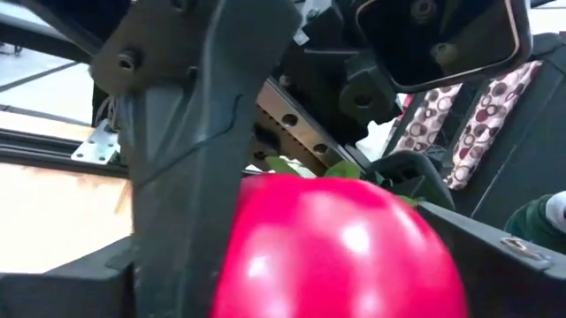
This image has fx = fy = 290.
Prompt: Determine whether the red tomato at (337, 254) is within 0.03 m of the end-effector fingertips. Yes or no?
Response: No.

